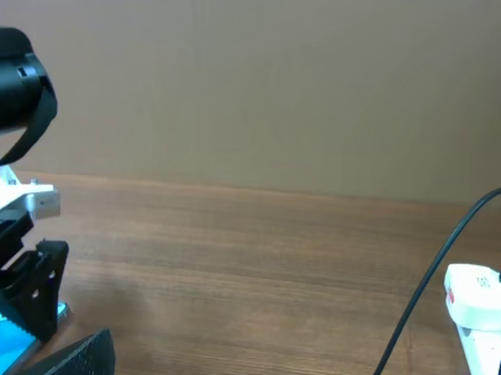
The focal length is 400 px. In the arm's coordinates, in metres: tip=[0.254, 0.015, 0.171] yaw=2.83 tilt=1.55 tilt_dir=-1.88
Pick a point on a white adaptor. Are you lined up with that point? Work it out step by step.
White adaptor: pixel (491, 306)
Where the gripper would land if lowered vertically: below the image
Error right in the image ≈ 0.155 m
Error up in the image ≈ 0.188 m
Image right, in the arm's axes = (cos(yaw), sin(yaw)) = (cos(2.83), sin(2.83)) = (-0.952, 0.307)
Image up, in the arm's axes = (-sin(yaw), cos(yaw)) = (-0.307, -0.952)
Move = error right × image right + error up × image up = 0.155 × (-0.952, 0.307) + 0.188 × (-0.307, -0.952) = (-0.205, -0.131) m
Goal = tip + move = (0.254, 0.015) + (-0.205, -0.131) = (0.049, -0.116) m
Distance to move = √((-0.205)² + (-0.131)²) = 0.243 m
Lined up (within 0.02 m)? 0.243 ≥ 0.02, so no
